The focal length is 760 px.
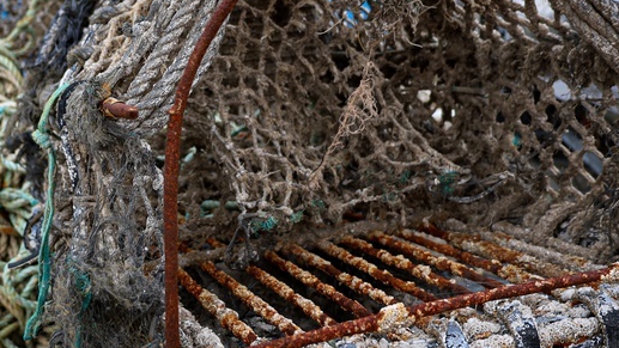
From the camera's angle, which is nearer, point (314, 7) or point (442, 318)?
point (442, 318)

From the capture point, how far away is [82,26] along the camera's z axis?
2.03m

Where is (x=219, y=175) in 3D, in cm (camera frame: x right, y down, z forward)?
(-26, 0, 217)

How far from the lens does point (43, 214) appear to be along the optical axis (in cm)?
172

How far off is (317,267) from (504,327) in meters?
0.61

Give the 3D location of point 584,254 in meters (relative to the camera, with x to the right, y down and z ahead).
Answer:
(0.71, 0.21, 2.10)

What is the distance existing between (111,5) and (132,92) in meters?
0.43

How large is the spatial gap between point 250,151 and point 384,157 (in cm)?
38

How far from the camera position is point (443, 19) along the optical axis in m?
2.23

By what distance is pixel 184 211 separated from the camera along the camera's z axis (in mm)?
2151

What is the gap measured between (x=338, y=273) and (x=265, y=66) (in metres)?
0.61

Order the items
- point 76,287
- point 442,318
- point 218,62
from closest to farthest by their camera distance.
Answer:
point 76,287
point 442,318
point 218,62

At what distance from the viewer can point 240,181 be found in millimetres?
1938

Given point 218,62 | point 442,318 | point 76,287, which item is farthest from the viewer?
point 218,62

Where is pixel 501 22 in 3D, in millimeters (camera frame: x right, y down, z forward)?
(514, -414, 2140)

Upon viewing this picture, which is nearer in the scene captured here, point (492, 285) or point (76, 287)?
point (76, 287)

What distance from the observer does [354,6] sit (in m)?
1.93

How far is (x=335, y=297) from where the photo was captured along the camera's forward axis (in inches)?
71.6

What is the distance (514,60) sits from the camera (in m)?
2.21

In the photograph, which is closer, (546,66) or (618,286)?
(618,286)

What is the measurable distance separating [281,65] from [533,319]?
3.12 ft

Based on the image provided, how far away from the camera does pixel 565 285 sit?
169 cm

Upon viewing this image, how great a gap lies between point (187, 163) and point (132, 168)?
29.6 inches
